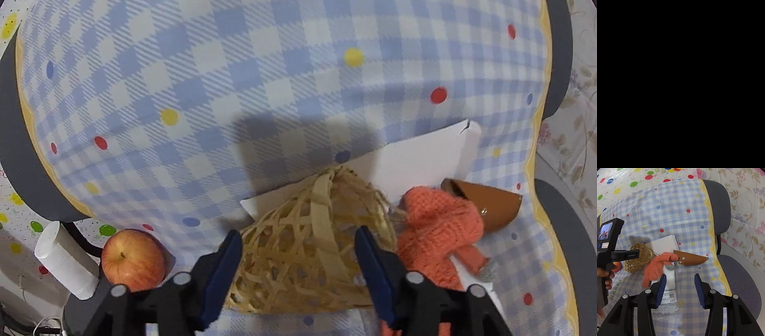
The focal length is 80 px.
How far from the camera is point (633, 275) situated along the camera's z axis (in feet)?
0.968

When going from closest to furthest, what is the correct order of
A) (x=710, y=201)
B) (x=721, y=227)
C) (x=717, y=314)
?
1. (x=717, y=314)
2. (x=710, y=201)
3. (x=721, y=227)

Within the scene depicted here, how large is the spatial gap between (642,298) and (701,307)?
177 millimetres

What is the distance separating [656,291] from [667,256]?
19.5cm

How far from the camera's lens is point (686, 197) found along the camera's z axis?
26.3cm

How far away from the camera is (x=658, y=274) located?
213 mm

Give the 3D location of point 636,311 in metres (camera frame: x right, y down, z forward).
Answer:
(-0.133, 0.173, 0.157)

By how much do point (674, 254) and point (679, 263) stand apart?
0.041m

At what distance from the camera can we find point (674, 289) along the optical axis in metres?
0.224

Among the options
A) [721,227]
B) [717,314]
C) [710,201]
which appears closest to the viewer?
[717,314]

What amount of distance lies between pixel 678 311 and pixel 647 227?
0.311 meters

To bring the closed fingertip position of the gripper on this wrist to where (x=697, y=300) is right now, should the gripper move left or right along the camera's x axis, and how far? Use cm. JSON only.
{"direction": "right", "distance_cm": 4.7}

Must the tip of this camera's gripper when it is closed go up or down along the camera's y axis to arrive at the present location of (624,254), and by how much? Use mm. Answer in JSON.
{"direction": "up", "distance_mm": 38}

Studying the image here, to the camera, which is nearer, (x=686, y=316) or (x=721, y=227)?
(x=686, y=316)

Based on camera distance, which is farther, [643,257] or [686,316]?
[643,257]

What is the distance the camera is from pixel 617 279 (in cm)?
28.5

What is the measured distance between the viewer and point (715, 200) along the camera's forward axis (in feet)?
0.844

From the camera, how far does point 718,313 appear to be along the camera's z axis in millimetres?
45

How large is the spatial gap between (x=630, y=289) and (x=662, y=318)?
0.166 m

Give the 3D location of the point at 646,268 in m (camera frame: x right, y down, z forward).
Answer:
(-0.122, 0.058, 0.254)

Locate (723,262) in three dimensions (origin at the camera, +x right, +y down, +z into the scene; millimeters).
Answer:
(173, 40, 294)

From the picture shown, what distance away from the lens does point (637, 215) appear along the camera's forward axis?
264 millimetres

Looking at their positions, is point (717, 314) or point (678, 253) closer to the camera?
point (717, 314)

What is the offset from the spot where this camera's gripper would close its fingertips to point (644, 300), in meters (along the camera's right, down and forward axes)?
(-0.034, 0.001, -0.068)

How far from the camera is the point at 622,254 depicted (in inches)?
5.71

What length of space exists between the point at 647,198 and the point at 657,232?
159 mm

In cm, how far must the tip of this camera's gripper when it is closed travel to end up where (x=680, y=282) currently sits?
13.5
